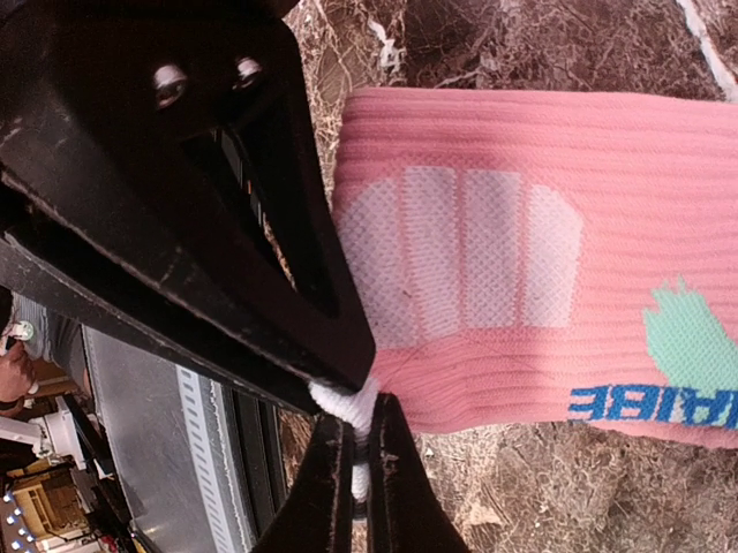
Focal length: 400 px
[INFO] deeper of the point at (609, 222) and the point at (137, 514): The point at (137, 514).
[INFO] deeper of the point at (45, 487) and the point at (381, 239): The point at (45, 487).
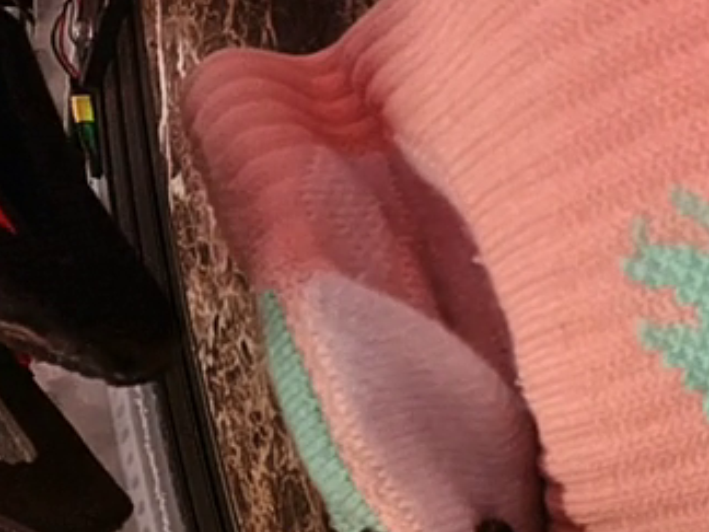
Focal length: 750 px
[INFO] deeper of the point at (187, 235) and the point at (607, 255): The point at (187, 235).
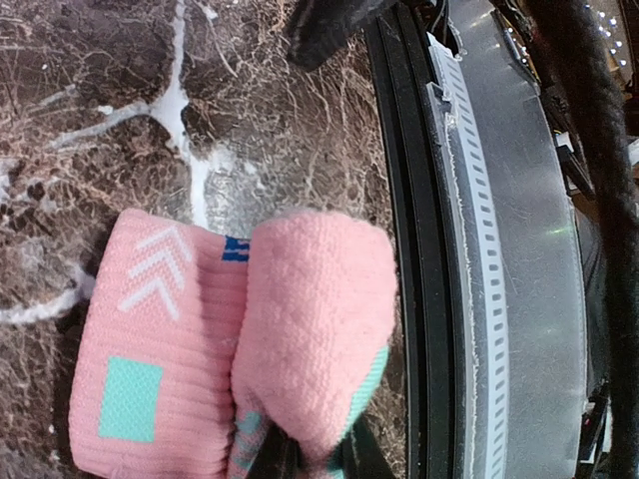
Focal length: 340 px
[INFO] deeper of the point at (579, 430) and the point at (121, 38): The point at (579, 430).
